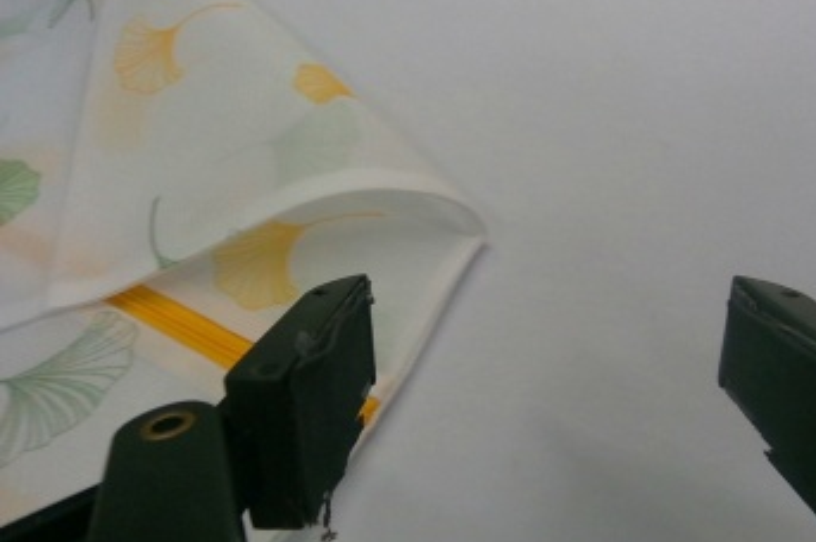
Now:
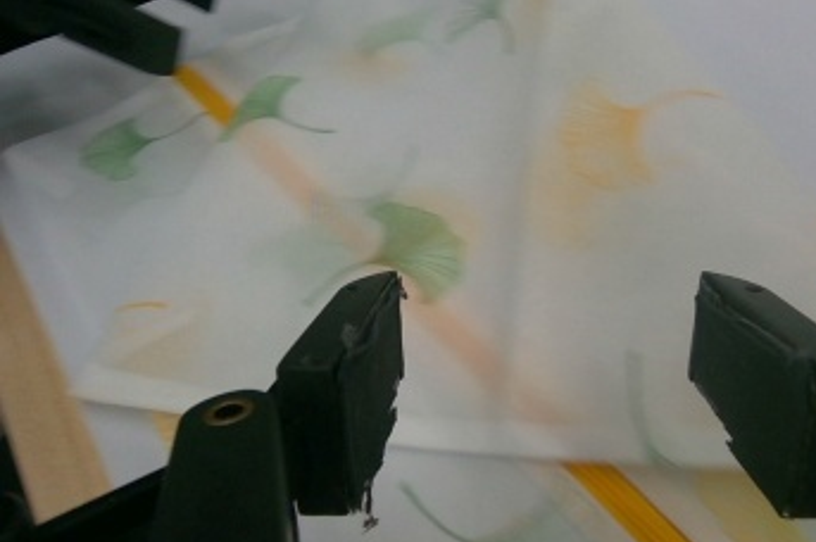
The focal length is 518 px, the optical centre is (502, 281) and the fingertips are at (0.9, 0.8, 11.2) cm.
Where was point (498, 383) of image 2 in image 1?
[54, 263]
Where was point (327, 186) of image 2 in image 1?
out of view
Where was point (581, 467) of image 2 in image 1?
[120, 296]
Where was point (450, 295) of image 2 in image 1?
[21, 215]
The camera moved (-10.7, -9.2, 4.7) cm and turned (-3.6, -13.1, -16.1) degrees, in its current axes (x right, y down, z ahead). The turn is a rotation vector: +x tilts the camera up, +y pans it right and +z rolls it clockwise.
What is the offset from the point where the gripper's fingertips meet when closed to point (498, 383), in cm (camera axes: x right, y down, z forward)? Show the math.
Match in image 1: (54, 263)
Lens distortion: small
Corrected for the turn = (54, 263) rotated by (3.6, 13.1, 16.1) degrees = (248, 143)
Parallax in x = 248 - 498 = -250 px
Pixels from centre = 248 - 502 = -254 px
Depth = (focal length · move right - pixels from centre · move ahead) / parallax = (518 · (-10.7) - (-254) · 4.7) / (-250) = (-5542.6 - (-1193.8)) / (-250) = -4348.8 / (-250) = 17.4 cm
Right of the camera = (x - centre x) · depth / focal length = (498 - 502) · 17.4 / 518 = -0.1 cm
Down from the camera = (y - centre y) · depth / focal length = (383 - 281) · 17.4 / 518 = 3.4 cm
From the fingertips = (right, down, depth) - fingertips = (-0.1, 3.4, 17.4) - (0.9, 0.8, 11.2) = (-1.0, 2.6, 6.2) cm
Would closing now pinch that exact spot? no
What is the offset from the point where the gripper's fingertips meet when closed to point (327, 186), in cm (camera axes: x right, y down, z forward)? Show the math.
Match in image 1: out of view, so can't triangulate
Estimated depth ≈ 23.2 cm
Right of the camera = (x - centre x) · depth / focal length = (327 - 502) · 23.2 / 518 = -7.8 cm
Down from the camera = (y - centre y) · depth / focal length = (186 - 281) · 23.2 / 518 = -4.3 cm
From the fingertips = (right, down, depth) - fingertips = (-7.8, -4.3, 23.2) - (0.9, 0.8, 11.2) = (-8.7, -5.1, 12.0) cm
Would closing now pinch that exact spot? no
